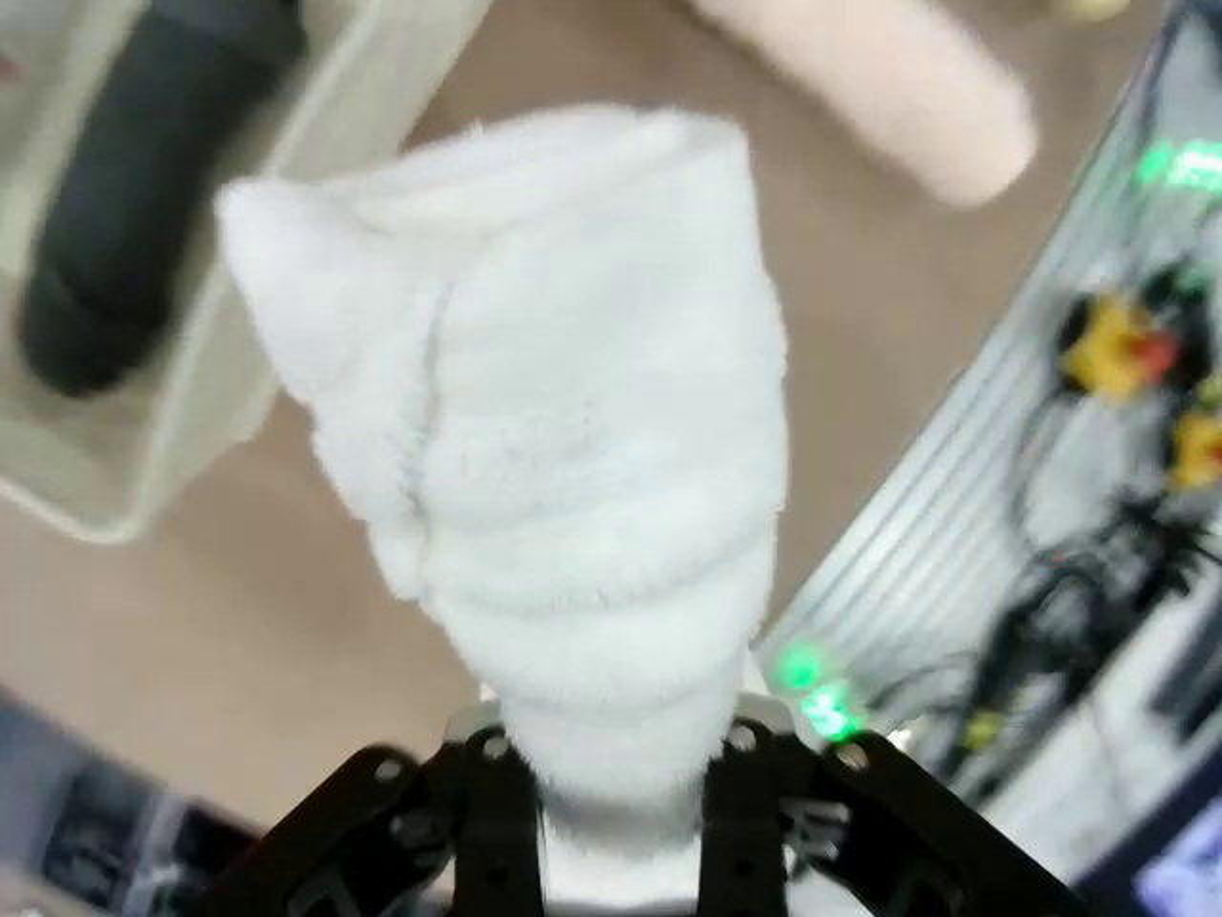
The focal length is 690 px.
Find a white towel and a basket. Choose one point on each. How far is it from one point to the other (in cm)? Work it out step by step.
White towel: at (575, 423), depth ~ 7.6 cm
Basket: at (182, 430), depth ~ 21.4 cm
Difference across the image ~ 14.9 cm
Depth difference = 21.4 - 7.6 = 13.8 cm
Straight-line distance = sqrt(difference across the image**2 + depth difference**2) = sqrt(14.9**2 + 13.8**2) = 20.3 cm
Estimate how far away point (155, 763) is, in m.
0.41
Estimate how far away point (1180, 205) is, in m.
0.49
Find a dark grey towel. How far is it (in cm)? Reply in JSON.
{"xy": [142, 182], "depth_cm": 22.0}
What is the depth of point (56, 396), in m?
0.24
